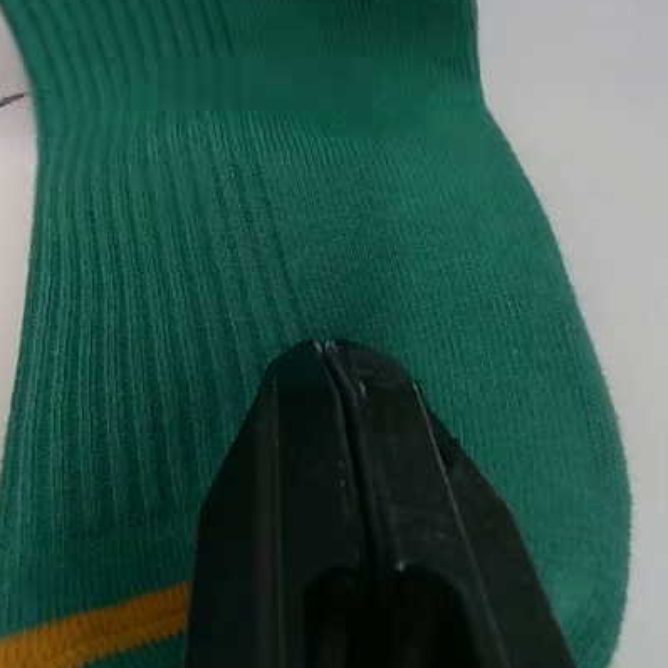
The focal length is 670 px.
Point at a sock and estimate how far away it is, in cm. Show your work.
Location: (277, 165)
Edges: (26, 304), (564, 274)
Apparent span = √((564 - 26)² + (304 - 274)²) = 539 px
Physical span ≈ 8.9 cm
Depth = focal length · physical span / apparent span = 670 · 8.9 / 539 = 11.1 cm
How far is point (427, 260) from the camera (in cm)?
10.8
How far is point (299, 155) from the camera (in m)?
0.12
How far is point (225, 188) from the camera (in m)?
0.11
